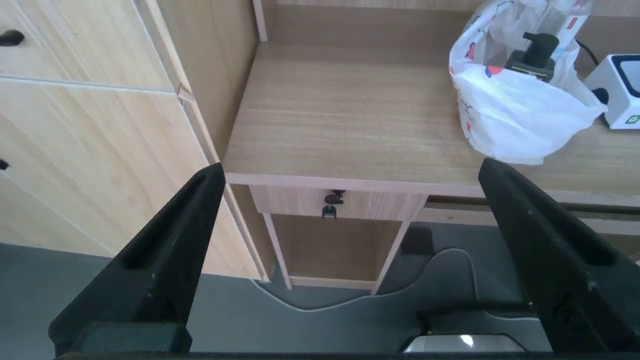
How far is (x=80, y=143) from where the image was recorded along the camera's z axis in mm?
546

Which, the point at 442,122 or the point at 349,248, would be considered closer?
the point at 442,122

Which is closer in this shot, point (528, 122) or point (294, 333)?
point (528, 122)

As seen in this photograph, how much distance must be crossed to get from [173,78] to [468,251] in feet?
3.63

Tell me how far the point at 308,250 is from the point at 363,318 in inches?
10.87

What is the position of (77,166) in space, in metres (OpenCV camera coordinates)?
(-0.436, -0.044, 0.607)

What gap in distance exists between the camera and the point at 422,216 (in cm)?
59.5

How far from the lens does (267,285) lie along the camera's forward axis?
112.2 centimetres

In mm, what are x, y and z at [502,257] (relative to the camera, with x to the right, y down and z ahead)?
(651, 236, 1168)

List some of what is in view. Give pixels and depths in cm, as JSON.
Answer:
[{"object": "pump bottle", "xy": [536, 52], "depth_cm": 46.1}, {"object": "keyed lock", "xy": [332, 203], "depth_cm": 53.0}, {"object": "bag", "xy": [515, 90], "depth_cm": 43.0}]

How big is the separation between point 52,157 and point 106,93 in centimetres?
25.5

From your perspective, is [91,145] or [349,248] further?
[349,248]

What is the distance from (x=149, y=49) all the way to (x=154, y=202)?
391 mm

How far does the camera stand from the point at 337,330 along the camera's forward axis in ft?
3.41

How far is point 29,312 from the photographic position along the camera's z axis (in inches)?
43.23

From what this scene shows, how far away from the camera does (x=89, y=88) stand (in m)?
0.44

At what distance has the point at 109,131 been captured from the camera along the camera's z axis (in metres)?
0.51

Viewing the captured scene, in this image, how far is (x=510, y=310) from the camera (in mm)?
1064
